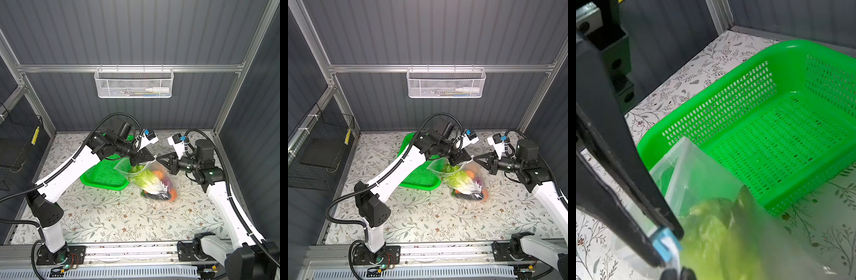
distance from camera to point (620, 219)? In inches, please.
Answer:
3.7 in
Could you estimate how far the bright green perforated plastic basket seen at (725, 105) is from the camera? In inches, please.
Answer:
21.4 in
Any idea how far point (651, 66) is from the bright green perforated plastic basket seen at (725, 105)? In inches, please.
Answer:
15.2 in
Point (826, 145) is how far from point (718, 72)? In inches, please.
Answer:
14.2 in
